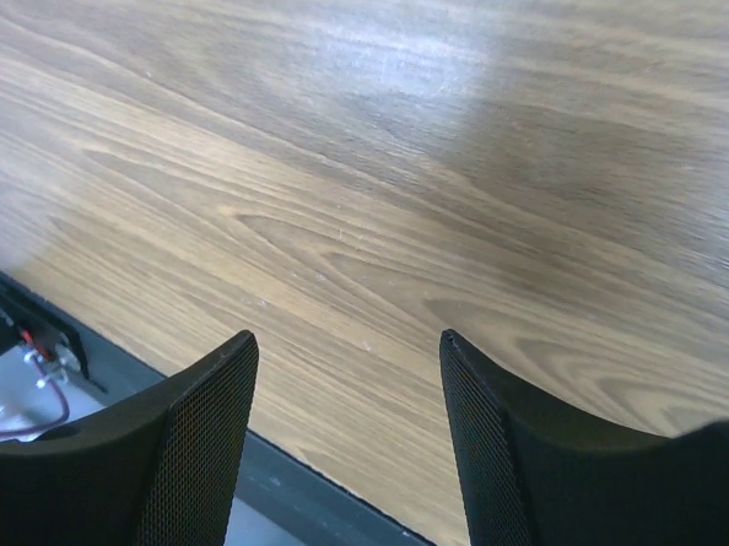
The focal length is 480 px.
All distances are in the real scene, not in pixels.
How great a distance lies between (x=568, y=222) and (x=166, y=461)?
11.7 cm

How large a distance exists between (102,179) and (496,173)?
205mm

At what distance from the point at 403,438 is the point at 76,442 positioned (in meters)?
0.195

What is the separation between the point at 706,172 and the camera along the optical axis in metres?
0.113

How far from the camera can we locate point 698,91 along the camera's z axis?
10.5 centimetres

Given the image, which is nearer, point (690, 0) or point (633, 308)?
point (690, 0)

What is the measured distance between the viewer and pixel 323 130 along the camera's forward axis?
162mm

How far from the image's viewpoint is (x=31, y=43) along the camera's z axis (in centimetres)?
21.4

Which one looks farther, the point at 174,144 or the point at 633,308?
the point at 174,144

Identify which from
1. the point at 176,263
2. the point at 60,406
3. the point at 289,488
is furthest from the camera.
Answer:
the point at 60,406

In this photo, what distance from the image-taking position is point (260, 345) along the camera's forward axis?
10.31 inches

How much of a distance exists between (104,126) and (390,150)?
148mm

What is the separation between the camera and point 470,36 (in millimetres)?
122

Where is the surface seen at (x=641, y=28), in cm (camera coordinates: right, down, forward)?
(6.0, -5.3, 10.4)

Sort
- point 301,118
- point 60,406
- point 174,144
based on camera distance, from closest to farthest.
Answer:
point 301,118, point 174,144, point 60,406

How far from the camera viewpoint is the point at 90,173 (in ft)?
0.822

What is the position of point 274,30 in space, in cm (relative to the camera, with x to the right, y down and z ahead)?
(-2.8, -7.5, 14.9)

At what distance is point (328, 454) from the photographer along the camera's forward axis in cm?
29.5

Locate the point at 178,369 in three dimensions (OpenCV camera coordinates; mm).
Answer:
(-131, 68, 339)

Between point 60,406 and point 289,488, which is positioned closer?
point 289,488

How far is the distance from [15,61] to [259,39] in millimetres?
154

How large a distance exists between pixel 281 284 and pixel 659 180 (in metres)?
0.154

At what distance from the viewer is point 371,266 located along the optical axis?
0.186 metres
